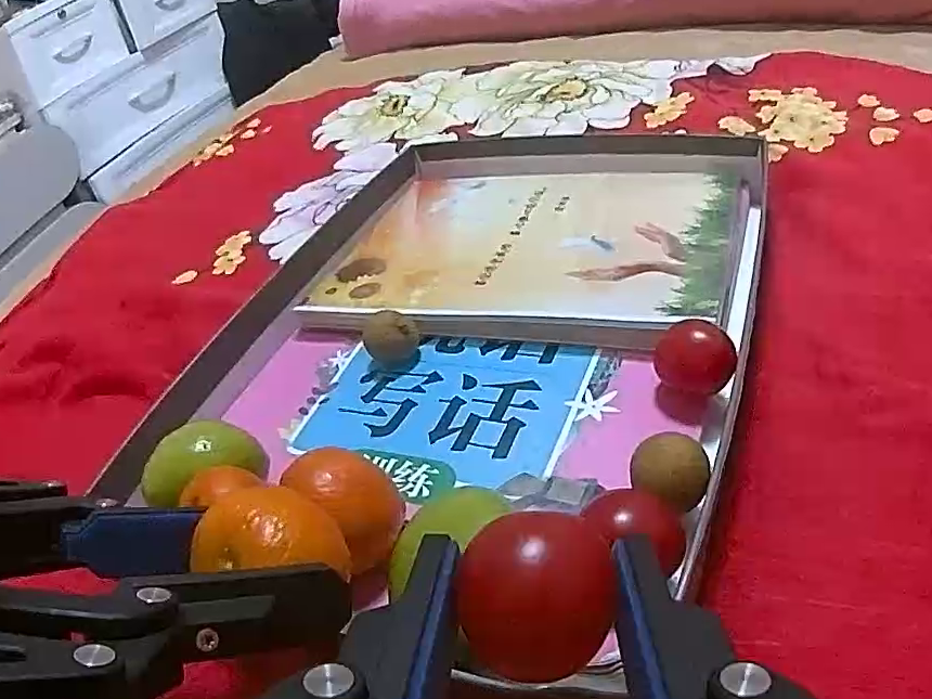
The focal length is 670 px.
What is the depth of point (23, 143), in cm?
95.7
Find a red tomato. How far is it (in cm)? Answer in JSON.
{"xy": [538, 589], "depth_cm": 10.8}
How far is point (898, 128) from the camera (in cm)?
34.0
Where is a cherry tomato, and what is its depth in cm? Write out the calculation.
Pixel: (695, 359)
Endpoints: (655, 347), (736, 366)
Apparent span = sqrt((736 - 655)^2 + (366 - 347)^2) = 83 px
Actual span: about 3.0 cm
Depth = focal length * actual span / apparent span = 670 * 3.0 / 83 = 24.2 cm
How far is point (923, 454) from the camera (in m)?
0.193
